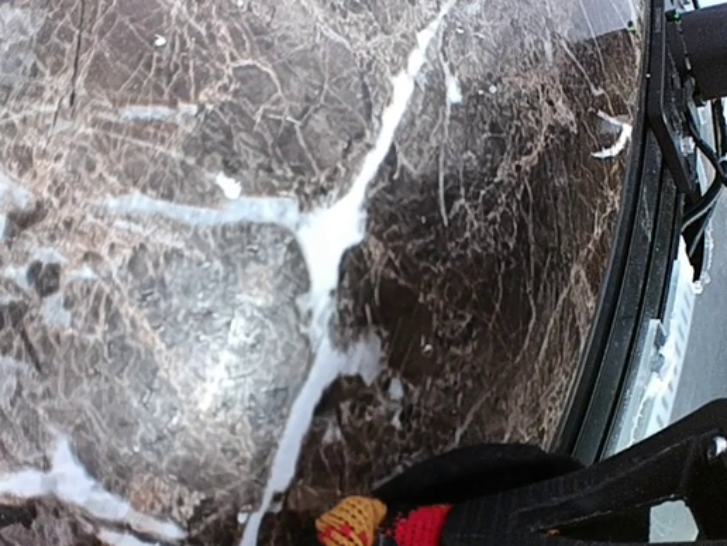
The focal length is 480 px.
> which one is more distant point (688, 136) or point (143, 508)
Point (688, 136)
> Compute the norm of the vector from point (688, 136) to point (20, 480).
341 millimeters
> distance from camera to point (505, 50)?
139 millimeters
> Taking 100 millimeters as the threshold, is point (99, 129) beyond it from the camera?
No
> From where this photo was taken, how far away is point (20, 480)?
59 millimeters
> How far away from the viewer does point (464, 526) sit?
86 millimeters
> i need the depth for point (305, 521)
92 millimeters
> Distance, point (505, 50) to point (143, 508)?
156 millimeters
